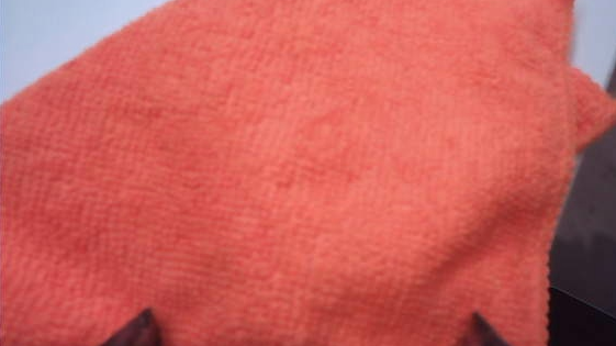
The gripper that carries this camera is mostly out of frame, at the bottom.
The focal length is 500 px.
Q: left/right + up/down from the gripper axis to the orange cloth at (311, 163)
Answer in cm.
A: It's 0.1 cm to the left and 2.3 cm up in the gripper's frame.
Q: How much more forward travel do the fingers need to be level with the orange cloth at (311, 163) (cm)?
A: It's 2.4 cm.
